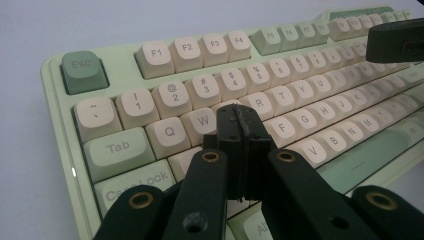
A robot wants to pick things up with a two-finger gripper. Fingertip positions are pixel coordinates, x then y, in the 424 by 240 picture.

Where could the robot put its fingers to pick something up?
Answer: [[38, 84], [124, 65]]

